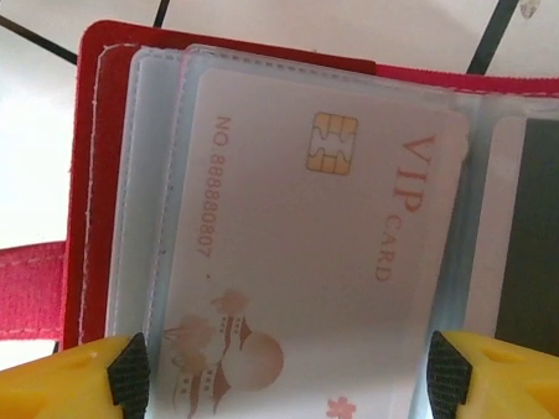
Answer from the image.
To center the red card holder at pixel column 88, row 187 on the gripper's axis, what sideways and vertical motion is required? left by 36 millimeters, then up by 31 millimeters
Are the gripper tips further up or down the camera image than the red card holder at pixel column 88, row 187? down
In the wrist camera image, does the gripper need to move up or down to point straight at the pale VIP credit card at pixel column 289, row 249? up
